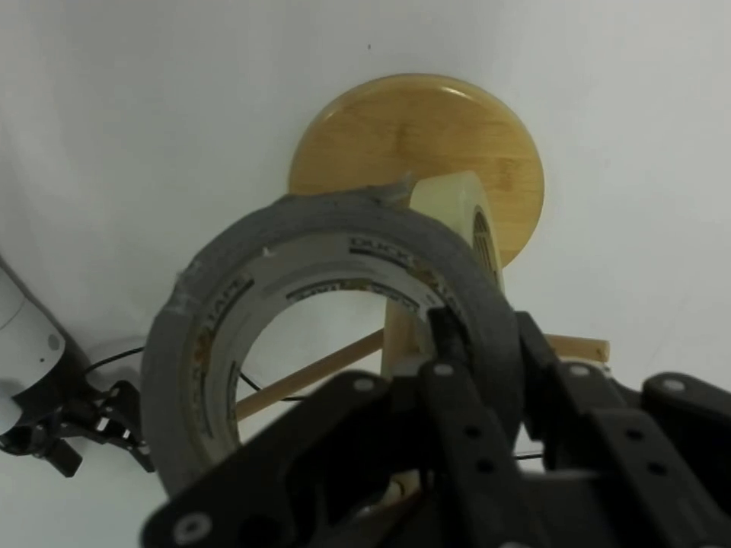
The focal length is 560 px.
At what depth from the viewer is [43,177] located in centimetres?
39.0

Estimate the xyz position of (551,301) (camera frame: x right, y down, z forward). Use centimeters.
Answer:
(13.8, 2.1, 41.3)

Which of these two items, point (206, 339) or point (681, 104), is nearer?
point (206, 339)

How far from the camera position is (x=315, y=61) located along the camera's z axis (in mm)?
318

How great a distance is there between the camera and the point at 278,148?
356mm

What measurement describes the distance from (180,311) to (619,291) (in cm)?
33.9

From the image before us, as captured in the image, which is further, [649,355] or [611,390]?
[649,355]

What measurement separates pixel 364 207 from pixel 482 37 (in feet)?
0.619

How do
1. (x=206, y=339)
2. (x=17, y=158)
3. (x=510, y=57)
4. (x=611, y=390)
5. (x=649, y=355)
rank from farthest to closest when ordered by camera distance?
(x=649, y=355) > (x=17, y=158) > (x=510, y=57) > (x=206, y=339) > (x=611, y=390)

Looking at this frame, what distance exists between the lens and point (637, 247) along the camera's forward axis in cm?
37.6

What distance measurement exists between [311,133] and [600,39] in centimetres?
16.6

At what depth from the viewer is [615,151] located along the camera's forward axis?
13.14 inches

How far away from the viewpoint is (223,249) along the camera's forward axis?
0.160 meters

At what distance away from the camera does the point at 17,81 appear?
0.344 meters

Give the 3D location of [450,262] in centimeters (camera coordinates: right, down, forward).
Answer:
(2.4, -0.3, 15.5)

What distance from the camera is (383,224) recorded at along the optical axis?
0.159 m

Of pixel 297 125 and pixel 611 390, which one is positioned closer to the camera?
pixel 611 390

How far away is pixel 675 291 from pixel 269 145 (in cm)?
29.9

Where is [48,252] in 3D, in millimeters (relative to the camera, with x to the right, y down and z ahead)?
(-244, -17, 434)

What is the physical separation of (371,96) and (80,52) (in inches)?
6.80

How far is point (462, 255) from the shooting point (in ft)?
0.512

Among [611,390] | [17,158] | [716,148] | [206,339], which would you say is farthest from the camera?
[17,158]

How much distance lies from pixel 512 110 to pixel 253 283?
0.221 m
